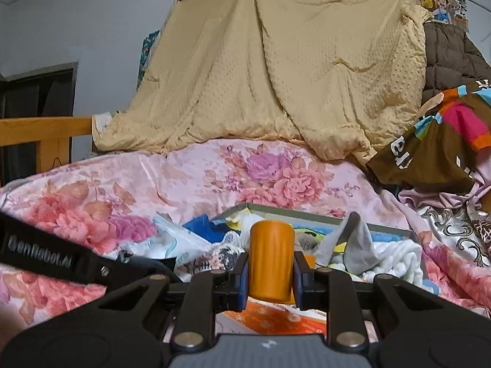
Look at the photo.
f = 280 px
Planning a pinch grasp: is the orange cylinder at pixel (271, 260) narrower than the 1 centimetre finger gap? (Y/N) N
distance from camera to the orange cylinder at pixel (271, 260)? Use centimeters. Round it. Answer in a sentence. The depth at the orange cylinder at pixel (271, 260) is 12 centimetres.
